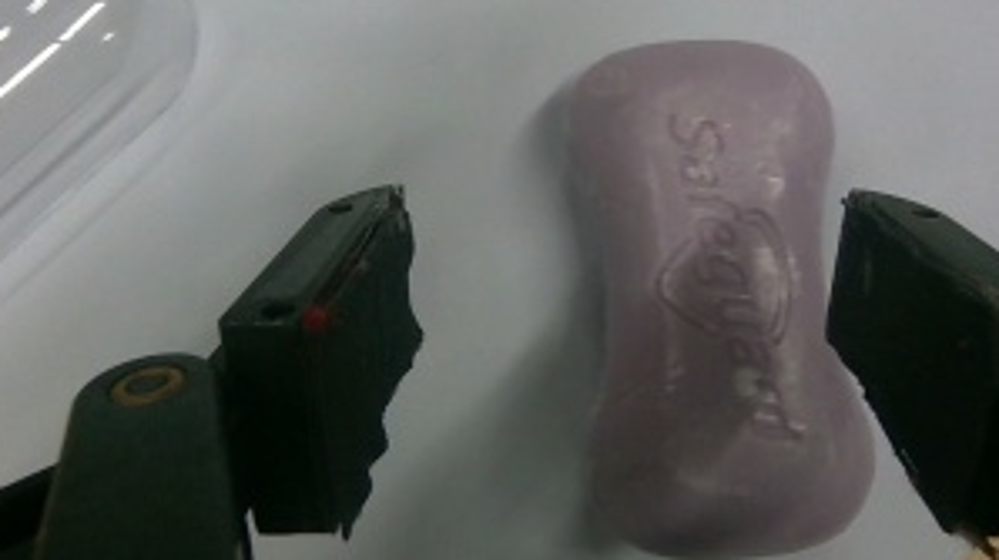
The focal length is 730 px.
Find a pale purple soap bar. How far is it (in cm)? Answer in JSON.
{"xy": [732, 444], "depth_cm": 11.5}
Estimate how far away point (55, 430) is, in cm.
14.4
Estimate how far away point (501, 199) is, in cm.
15.4
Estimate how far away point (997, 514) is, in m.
0.07
